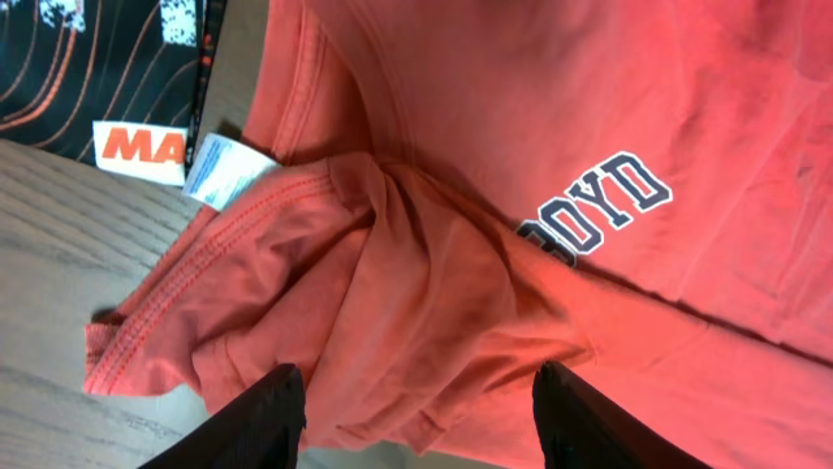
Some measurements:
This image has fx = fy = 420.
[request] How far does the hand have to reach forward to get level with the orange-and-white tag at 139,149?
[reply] 0.094 meters in the pointing direction.
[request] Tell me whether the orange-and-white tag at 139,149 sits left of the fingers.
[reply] Yes.
